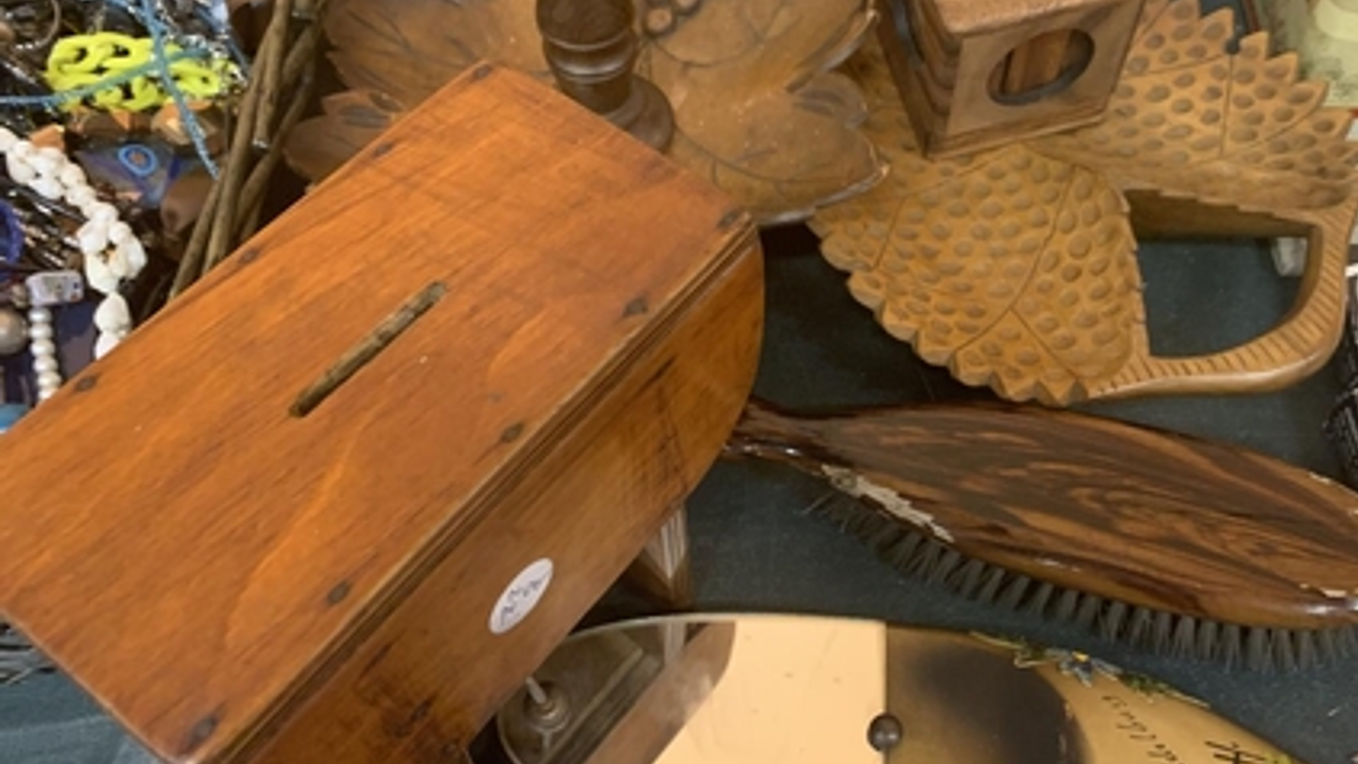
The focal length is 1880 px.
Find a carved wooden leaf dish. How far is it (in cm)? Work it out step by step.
Location: (698, 62)
Edges: (332, 36), (839, 62)
Size in the image = sqrt((839 - 332)^2 + (62 - 36)^2) = 508 px
True size ≈ 17.4 cm
Depth = focal length * true size / size in the image = 1880 * 17.4 / 508 = 64.4 cm
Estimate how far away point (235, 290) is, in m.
0.457
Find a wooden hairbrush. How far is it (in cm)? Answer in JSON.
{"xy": [1102, 521], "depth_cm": 57.7}
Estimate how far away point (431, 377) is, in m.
0.445
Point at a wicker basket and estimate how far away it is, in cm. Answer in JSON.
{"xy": [280, 46], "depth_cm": 60.5}
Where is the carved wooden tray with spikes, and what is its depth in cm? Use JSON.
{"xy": [1086, 213], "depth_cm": 63.7}
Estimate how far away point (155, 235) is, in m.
0.608
